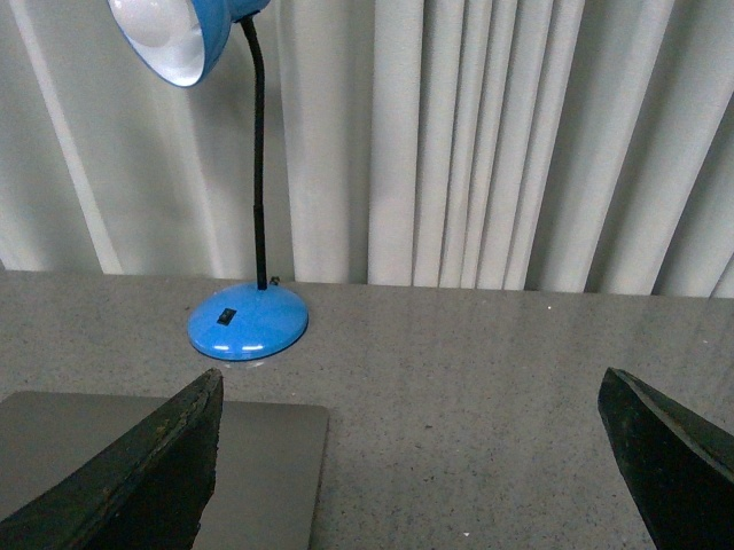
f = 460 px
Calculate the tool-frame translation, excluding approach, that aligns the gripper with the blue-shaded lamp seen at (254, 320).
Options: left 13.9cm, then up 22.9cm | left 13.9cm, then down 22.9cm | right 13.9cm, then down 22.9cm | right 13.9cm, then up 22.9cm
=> left 13.9cm, then down 22.9cm
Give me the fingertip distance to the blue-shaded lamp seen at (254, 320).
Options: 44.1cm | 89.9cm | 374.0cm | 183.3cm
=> 44.1cm
